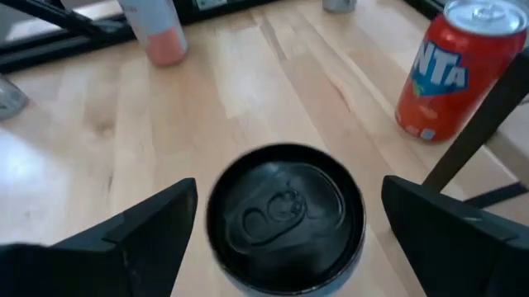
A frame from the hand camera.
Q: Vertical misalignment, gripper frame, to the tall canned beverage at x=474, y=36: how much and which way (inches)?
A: Target offset 2.5 inches up.
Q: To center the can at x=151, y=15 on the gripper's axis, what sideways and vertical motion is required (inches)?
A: The move is 6.2 inches left and 3.8 inches up.
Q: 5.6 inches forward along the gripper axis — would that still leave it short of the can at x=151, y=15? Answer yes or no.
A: yes
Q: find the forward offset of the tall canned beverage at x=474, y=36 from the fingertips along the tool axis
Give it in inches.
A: Looks like 4.4 inches.
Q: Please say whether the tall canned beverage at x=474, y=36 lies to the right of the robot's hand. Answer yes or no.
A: yes
